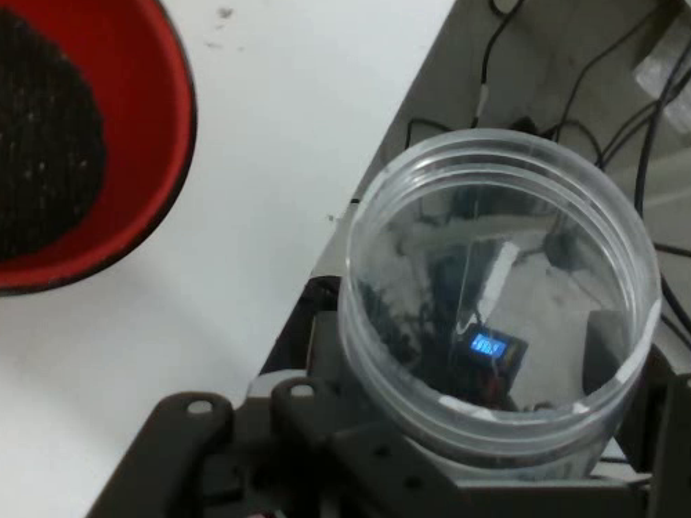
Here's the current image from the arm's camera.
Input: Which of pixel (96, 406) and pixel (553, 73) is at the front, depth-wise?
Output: pixel (96, 406)
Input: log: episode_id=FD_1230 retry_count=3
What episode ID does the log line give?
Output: FD_1230
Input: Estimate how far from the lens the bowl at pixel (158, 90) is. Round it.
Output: around 13 inches
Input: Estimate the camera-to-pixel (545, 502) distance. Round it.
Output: around 5 inches
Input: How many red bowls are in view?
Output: There is one red bowl.
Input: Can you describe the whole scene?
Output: A dark gripper holds a clear, round plastic container beside the edge of a white table. A red bowl with a dark rim, partly filled with dark granular material, sits on the table at the left. Below the table, black cables and a small device with a lit blue display can be seen.
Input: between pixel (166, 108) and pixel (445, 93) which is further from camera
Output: pixel (445, 93)
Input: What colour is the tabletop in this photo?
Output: The tabletop is white.
